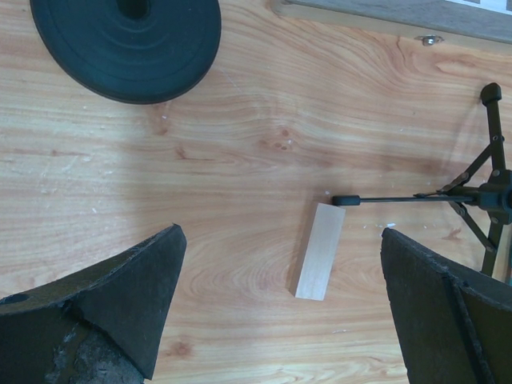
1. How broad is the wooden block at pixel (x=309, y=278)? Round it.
3 centimeters
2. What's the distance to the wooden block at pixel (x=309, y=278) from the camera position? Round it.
27 centimeters
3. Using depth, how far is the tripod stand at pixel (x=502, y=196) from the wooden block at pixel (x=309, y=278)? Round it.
16 centimeters
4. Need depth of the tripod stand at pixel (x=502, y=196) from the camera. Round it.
25 centimeters
